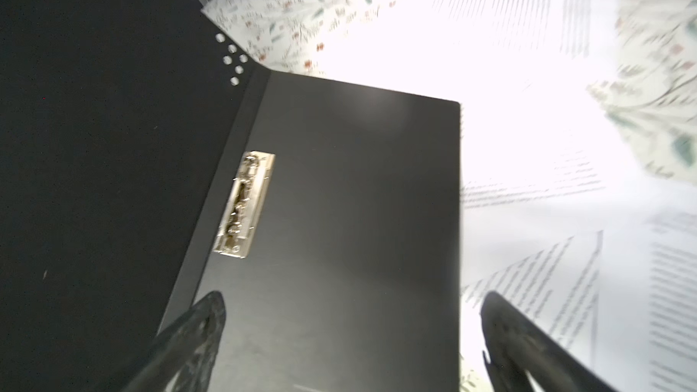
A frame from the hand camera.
Q: Would pushing the metal clip away from the black folder send it rightward in this image?
A: yes
Q: After releasing the metal clip, which way in the camera image should the wrist move to get to the black folder, left or right?
A: left
Q: Suppose the image is mirrored top-to-bottom; is the black folder then positioned lower in it than the metal clip?
A: yes
